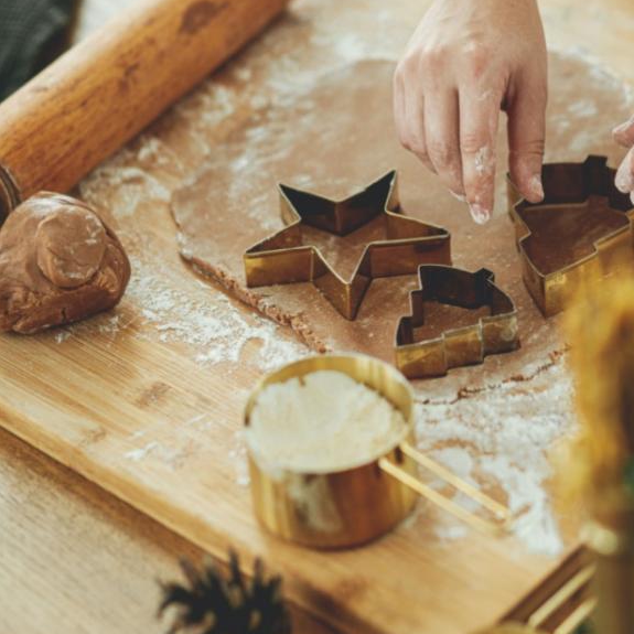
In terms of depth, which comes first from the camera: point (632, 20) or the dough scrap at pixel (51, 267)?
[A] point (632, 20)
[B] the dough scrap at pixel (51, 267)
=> [B]
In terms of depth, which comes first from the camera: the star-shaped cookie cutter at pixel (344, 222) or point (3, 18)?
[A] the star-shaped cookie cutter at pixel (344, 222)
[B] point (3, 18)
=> [A]
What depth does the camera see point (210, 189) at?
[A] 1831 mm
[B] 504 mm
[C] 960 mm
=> [C]
